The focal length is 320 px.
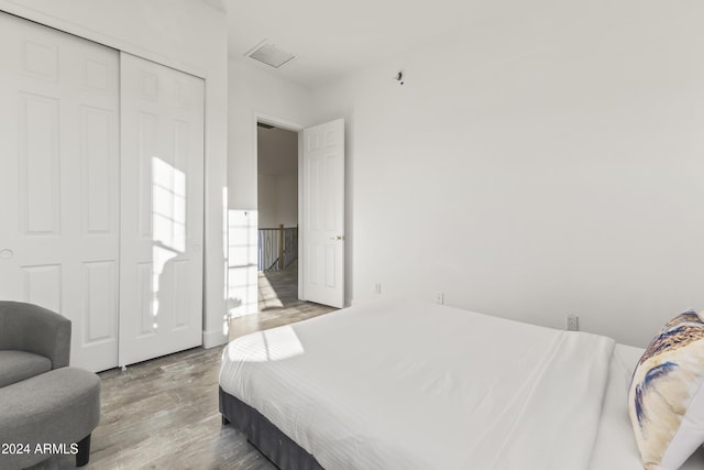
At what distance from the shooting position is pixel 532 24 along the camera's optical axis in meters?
2.84

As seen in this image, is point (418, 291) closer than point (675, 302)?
No

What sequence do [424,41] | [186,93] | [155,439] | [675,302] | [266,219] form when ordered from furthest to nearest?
[266,219] > [424,41] > [186,93] > [675,302] > [155,439]

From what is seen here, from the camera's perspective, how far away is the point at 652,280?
7.73 ft

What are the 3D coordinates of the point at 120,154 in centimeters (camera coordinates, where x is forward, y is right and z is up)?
(248, -177, 62)

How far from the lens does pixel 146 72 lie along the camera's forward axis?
2.59m

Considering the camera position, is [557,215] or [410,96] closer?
[557,215]

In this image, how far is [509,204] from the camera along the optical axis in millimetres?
3002

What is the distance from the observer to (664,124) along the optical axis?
91.0 inches

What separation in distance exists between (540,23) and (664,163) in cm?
153

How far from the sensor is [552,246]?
2.78m

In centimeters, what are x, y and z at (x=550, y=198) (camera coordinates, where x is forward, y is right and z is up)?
(278, 171, 31)

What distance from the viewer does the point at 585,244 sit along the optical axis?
262 cm

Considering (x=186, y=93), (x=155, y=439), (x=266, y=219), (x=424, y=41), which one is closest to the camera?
(x=155, y=439)

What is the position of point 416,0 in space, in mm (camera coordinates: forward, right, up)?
(2840, 565, 2058)

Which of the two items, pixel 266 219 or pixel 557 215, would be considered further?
pixel 266 219

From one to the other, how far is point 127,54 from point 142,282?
1.77 meters

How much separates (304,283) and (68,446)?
11.1 ft

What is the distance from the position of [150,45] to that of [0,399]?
2531 mm

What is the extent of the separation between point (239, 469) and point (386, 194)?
120 inches

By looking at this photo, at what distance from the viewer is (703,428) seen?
76cm

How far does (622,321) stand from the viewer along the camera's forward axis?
8.13ft

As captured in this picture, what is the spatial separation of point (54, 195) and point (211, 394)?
1.73m
